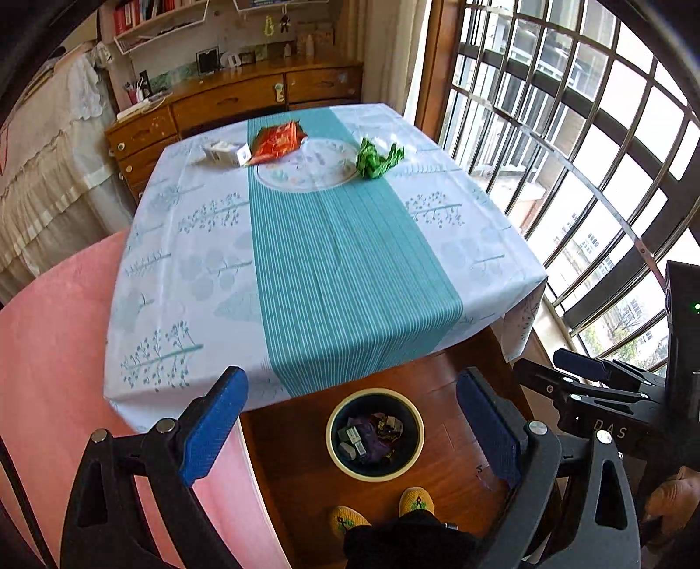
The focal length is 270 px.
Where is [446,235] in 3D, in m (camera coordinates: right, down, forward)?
(0.140, -0.088, 0.366)

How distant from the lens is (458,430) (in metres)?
0.81

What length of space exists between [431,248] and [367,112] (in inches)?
20.05

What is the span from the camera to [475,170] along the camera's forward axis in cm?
92.4

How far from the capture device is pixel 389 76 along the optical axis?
2.372 ft

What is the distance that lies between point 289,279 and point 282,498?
0.77 meters

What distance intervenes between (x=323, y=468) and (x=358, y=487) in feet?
0.42

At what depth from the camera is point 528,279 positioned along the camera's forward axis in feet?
1.09

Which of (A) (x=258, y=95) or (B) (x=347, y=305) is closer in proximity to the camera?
(B) (x=347, y=305)

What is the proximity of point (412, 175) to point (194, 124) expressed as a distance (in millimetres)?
1000

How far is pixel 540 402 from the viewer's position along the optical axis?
0.70 meters

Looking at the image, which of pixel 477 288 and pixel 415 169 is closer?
pixel 477 288

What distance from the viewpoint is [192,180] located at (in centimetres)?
42.9

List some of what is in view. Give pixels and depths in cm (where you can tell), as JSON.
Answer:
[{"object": "pink rug", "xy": [52, 351]}, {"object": "wooden dresser", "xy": [244, 101], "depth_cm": 84.4}, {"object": "orange-red packet", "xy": [277, 142], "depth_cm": 45.2}, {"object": "crumpled green wrapper", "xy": [376, 159], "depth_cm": 40.4}, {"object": "small white box", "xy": [225, 155], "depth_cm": 43.4}, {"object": "round bin", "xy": [335, 427], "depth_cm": 64.3}]

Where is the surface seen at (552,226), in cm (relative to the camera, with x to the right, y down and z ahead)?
(63.8, -21.7, 64.8)

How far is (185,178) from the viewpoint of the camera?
436 millimetres

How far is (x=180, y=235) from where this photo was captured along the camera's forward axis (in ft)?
1.15

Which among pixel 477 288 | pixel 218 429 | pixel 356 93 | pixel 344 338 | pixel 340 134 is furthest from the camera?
pixel 356 93
